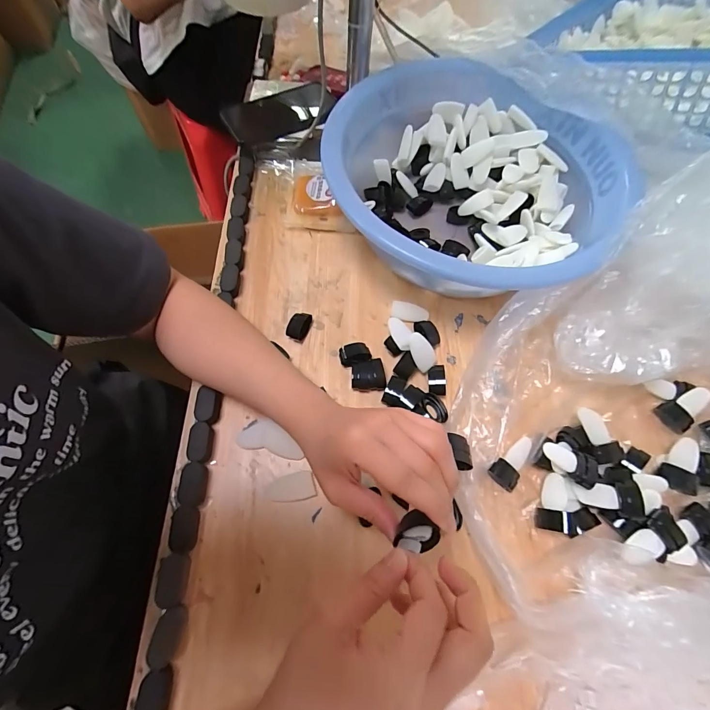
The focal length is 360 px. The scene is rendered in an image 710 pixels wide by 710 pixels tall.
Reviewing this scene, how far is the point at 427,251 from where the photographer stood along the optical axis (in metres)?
0.329

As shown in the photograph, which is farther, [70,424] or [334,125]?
[334,125]

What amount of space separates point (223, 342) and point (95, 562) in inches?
8.48

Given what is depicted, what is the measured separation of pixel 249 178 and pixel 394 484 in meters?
0.462

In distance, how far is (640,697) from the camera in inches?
10.54

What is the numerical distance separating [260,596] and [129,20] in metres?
0.999

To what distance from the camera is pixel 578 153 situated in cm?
45.9

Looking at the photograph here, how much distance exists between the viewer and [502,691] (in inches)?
11.02

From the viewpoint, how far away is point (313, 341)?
0.409 m

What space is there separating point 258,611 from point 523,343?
356mm

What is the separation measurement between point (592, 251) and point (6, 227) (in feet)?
1.491

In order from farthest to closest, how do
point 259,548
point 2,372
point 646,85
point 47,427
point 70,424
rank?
1. point 646,85
2. point 259,548
3. point 70,424
4. point 47,427
5. point 2,372

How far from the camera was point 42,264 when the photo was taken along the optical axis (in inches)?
9.34

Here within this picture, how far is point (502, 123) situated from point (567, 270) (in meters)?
0.283

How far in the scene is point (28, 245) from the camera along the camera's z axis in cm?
22.8

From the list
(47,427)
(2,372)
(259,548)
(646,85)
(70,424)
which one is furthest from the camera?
(646,85)

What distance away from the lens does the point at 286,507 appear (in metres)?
0.333

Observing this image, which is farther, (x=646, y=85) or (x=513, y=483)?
(x=646, y=85)

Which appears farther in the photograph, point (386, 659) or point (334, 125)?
point (334, 125)

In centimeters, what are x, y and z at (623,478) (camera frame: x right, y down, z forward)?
(25.2, 11.6, 33.6)

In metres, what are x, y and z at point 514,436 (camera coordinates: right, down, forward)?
(0.161, 0.082, 0.362)

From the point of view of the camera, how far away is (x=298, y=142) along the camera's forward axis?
19.77 inches

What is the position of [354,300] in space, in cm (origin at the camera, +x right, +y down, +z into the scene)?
(-0.1, -6.7, 43.5)
